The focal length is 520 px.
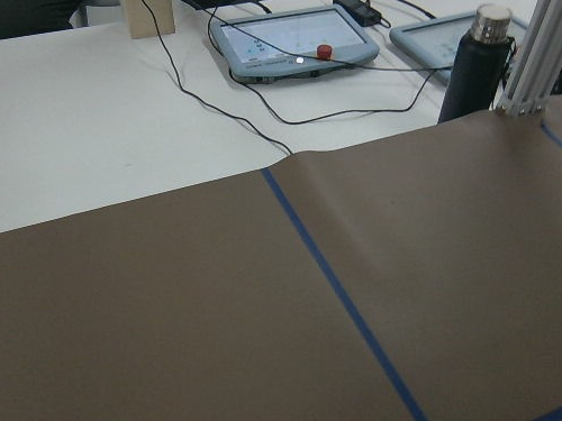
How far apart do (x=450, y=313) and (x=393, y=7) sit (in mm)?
946

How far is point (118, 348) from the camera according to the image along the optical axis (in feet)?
1.556

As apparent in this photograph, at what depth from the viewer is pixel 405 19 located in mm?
1204

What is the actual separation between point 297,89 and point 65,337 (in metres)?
0.650

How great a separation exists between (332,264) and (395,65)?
634mm

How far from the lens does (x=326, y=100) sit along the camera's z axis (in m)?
0.959

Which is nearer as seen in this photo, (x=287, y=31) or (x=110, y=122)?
(x=110, y=122)

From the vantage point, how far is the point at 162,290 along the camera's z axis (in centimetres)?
52.2

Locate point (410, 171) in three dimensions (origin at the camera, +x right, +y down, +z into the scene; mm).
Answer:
(163, -49, 658)

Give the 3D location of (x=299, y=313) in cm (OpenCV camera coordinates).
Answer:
(1.8, 10.1, 50.4)

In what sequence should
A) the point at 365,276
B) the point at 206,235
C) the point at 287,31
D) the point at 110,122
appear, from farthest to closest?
1. the point at 287,31
2. the point at 110,122
3. the point at 206,235
4. the point at 365,276

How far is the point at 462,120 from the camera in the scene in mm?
737

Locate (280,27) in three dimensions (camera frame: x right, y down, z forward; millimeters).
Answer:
(-1, -377, 1099)

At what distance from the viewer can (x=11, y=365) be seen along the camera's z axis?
46.1cm

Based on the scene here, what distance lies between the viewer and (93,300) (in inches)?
20.16

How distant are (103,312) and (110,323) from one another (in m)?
0.015

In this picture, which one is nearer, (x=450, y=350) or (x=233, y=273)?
(x=450, y=350)

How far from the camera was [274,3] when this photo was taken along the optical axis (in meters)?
1.233

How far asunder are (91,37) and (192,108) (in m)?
0.339

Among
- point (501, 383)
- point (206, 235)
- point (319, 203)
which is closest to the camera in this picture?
point (501, 383)

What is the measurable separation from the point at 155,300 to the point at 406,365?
247 millimetres

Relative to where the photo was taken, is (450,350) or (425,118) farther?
(425,118)

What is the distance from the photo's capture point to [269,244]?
1.866 feet
